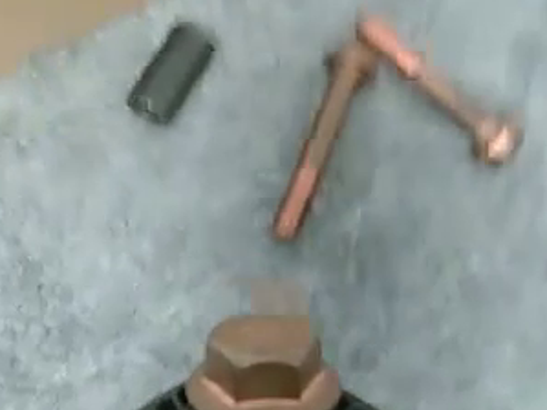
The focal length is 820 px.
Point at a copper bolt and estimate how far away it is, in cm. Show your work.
Location: (494, 136)
Edges: (359, 34), (512, 152)
Apparent size = √((512 − 359)² + (152 − 34)²) = 193 px
Actual size ≈ 7.3 cm
Depth = focal length × actual size ÷ apparent size = 820 × 7.3 ÷ 193 = 31.0 cm
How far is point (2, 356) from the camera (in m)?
0.28
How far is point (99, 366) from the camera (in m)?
0.28
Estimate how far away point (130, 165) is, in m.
0.30
